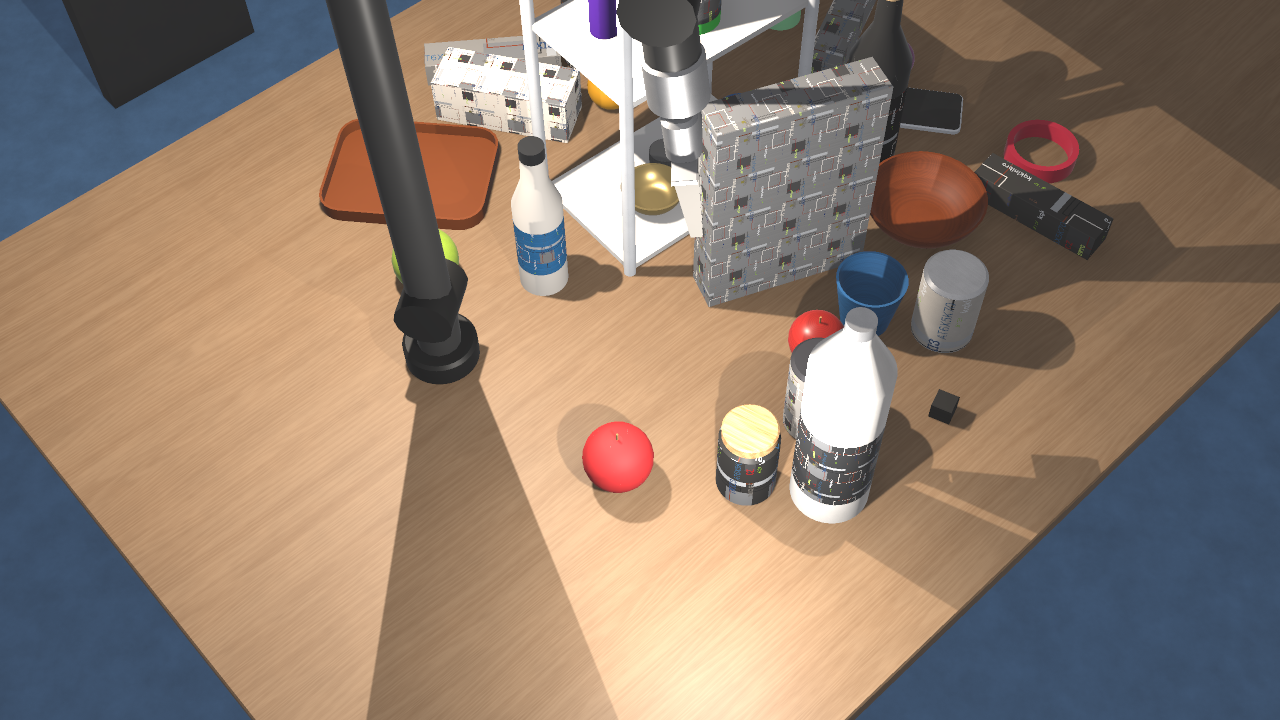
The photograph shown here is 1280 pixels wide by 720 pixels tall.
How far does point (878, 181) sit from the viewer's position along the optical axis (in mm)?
1807

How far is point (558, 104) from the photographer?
6.031 feet

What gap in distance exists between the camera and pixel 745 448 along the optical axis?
147.9 cm

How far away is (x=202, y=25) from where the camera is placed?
9.592ft

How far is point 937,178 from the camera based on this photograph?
182.2 cm

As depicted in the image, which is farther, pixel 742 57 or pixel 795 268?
pixel 742 57

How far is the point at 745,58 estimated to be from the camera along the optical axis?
198.5 centimetres

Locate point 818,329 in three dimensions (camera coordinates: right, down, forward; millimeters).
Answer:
(205, -35, 1632)

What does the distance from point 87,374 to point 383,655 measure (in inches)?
20.80

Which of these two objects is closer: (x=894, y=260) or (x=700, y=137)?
(x=700, y=137)

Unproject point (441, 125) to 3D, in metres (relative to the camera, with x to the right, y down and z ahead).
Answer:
(-0.264, -0.312, 1.887)

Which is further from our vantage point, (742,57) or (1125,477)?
(1125,477)

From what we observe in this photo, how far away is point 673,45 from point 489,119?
2.359 feet

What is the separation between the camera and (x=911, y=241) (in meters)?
1.731

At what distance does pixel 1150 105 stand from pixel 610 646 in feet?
3.503

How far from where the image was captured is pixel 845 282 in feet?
5.554

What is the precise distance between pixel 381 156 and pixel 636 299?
45.2 cm

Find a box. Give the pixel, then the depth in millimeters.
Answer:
[1043, 207], 1765 millimeters
